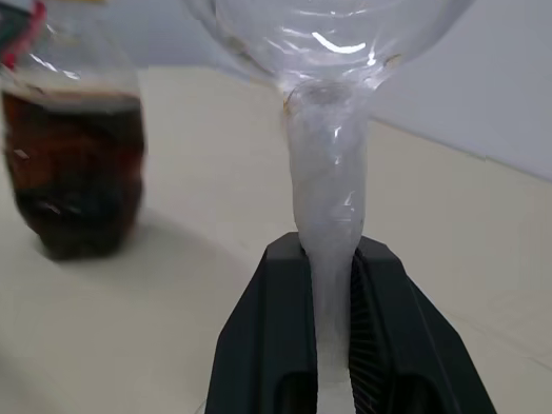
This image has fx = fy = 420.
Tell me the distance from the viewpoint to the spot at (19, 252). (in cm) 24.9
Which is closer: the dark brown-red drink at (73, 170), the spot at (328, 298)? spot at (328, 298)
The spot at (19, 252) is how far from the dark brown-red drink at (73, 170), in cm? 6.7
